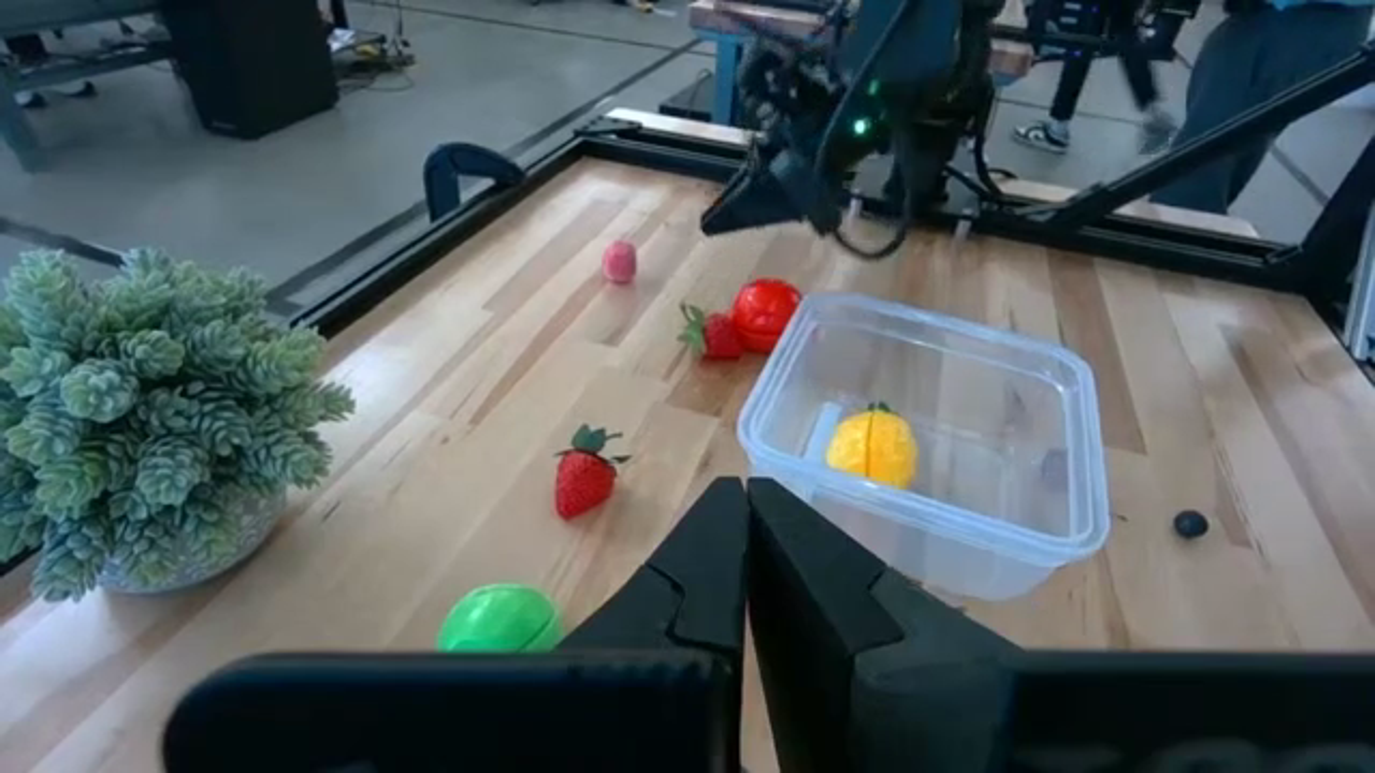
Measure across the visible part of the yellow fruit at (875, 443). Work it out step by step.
Physical size ≈ 4.6 cm
Edges: (836, 429), (916, 458)
Size in the image = √((916 - 836)² + (458 - 429)²) = 85 px
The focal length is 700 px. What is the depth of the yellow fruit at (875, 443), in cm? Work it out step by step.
Depth = focal length × physical size / size in the image = 700 × 4.6 / 85 = 37.9 cm
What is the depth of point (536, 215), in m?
0.657
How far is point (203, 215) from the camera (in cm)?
248.1
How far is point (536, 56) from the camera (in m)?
4.435
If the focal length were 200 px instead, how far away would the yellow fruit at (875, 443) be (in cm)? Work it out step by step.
Depth = focal length × physical size / size in the image = 200 × 4.6 / 85 = 10.8 cm
